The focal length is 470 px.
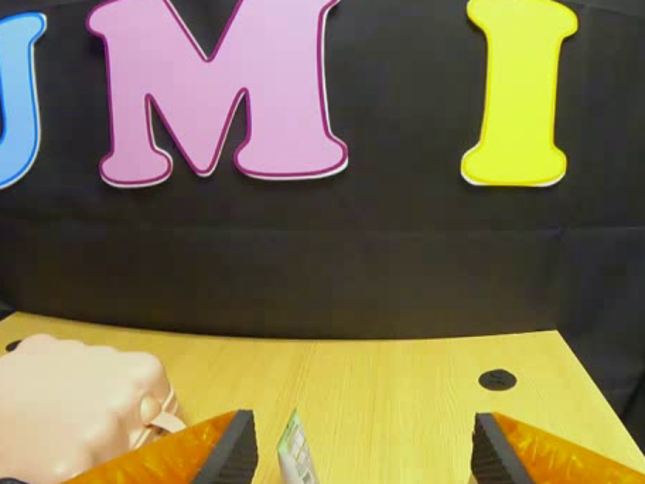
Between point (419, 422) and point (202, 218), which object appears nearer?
point (419, 422)

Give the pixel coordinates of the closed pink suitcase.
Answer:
(44, 413)

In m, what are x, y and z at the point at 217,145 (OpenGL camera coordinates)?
(-0.141, 0.143, -0.576)

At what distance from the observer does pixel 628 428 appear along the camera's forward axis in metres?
0.705

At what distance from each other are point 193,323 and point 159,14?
21.37 inches

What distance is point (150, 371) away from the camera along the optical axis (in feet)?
1.467

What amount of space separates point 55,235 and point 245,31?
0.478 m

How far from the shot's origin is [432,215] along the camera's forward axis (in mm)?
619

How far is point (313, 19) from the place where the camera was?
0.508 m

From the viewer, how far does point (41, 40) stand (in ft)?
1.686

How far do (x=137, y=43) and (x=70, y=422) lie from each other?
0.515 meters

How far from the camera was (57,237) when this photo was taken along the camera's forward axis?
0.668 m

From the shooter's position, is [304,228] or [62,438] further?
[304,228]

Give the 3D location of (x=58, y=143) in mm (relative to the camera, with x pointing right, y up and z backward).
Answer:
(-399, 160, -584)

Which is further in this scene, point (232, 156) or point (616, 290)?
point (616, 290)

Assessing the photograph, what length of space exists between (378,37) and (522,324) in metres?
0.556

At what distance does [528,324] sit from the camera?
69.9 centimetres

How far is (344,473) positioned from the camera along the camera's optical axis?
1.489 feet
